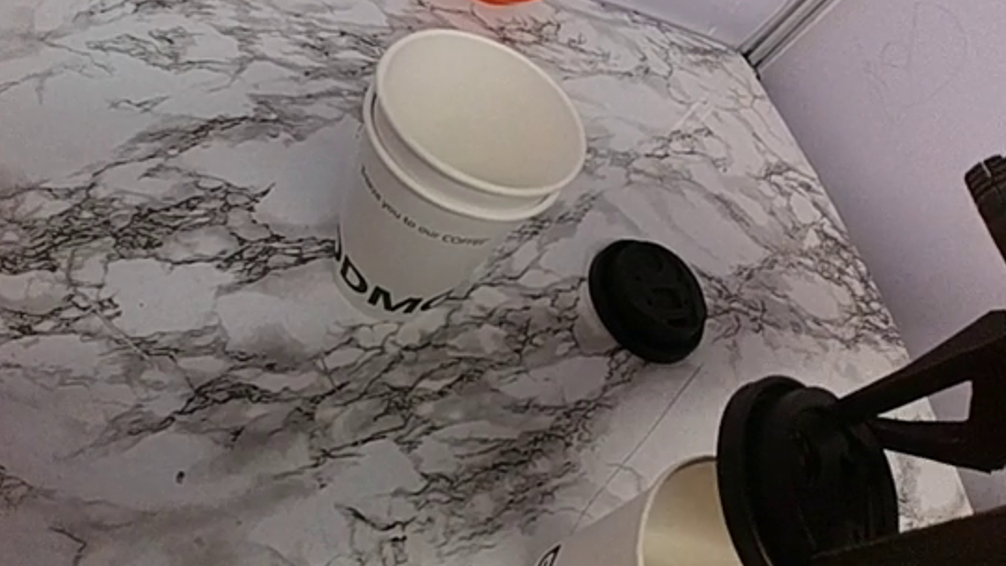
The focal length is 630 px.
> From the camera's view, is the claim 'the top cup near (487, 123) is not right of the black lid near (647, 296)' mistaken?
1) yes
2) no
2
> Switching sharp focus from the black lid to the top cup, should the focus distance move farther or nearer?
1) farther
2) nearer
2
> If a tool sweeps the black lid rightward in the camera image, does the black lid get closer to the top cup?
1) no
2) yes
1
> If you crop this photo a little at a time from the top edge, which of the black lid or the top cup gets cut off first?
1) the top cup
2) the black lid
1
